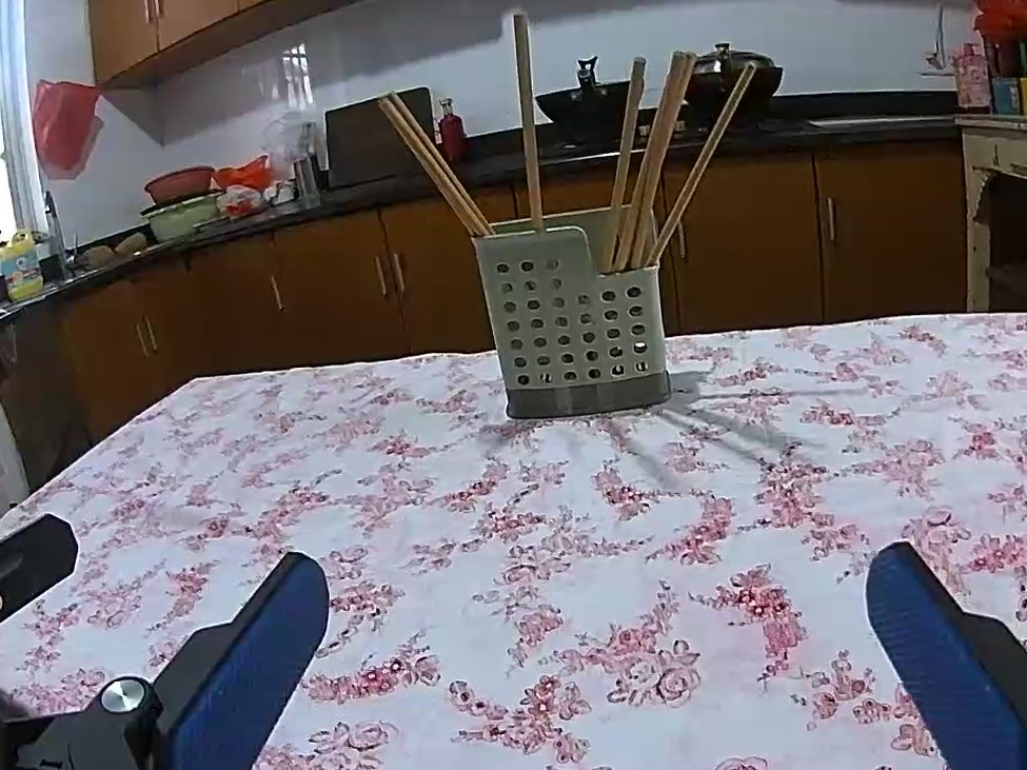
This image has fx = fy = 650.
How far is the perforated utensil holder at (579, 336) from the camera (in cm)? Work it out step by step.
Real size ≈ 12.5 cm
Opposite edges: (492, 327), (659, 300)
Size in the image = √((659 − 492)² + (327 − 300)²) = 169 px
Depth = focal length × real size ÷ size in the image = 650 × 12.5 ÷ 169 = 48.1 cm
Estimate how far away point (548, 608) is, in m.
0.296
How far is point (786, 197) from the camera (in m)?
1.527
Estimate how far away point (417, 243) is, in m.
1.683
